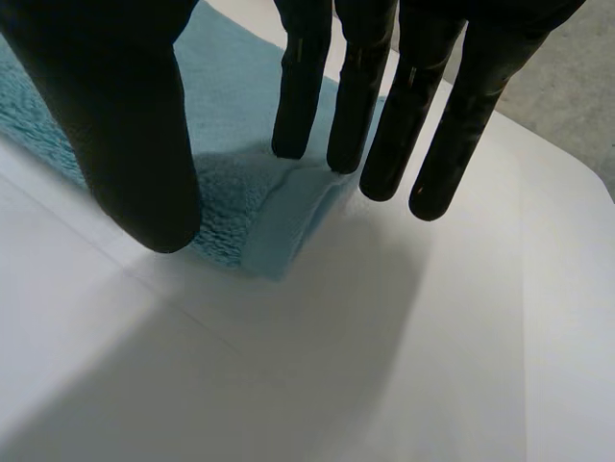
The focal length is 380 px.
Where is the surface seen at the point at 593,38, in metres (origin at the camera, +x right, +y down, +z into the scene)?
(0.354, -0.231, 0.460)

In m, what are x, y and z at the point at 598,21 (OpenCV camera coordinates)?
(0.352, -0.247, 0.451)

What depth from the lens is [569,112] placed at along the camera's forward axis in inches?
19.86

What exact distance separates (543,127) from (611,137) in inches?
3.19

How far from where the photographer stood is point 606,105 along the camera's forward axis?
0.485m

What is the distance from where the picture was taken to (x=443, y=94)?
512mm

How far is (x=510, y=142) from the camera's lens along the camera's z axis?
1.508 ft

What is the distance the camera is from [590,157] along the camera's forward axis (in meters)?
0.518

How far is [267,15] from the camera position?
0.473 meters

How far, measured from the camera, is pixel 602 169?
20.45 inches

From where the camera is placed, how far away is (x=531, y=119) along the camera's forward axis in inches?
20.72

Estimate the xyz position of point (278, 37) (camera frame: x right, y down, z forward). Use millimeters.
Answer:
(-30, -221, 437)

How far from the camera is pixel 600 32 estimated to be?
45.5cm
